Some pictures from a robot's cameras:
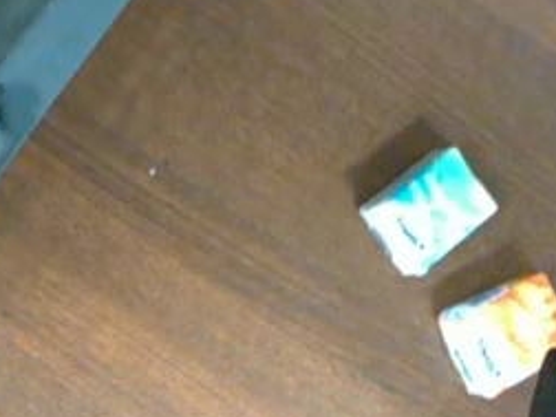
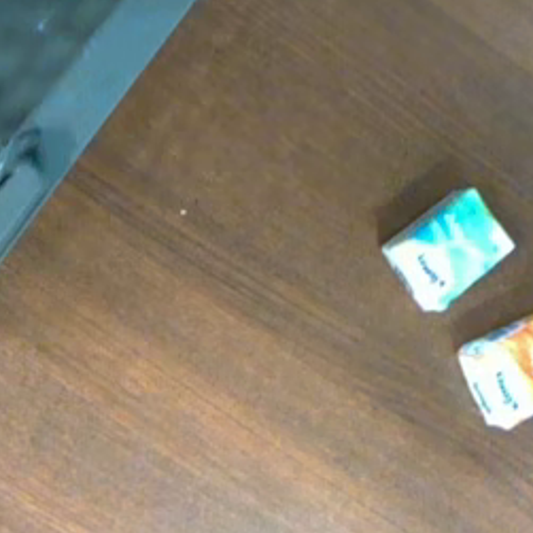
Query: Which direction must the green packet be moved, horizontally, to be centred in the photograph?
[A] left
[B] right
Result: [A]
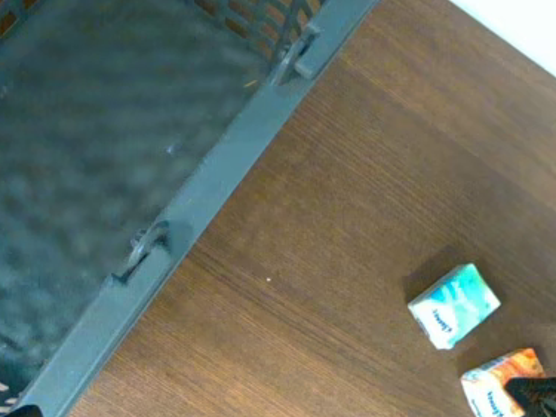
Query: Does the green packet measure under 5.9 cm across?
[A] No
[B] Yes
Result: [A]
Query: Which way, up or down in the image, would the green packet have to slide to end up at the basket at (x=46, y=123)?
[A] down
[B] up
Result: [B]
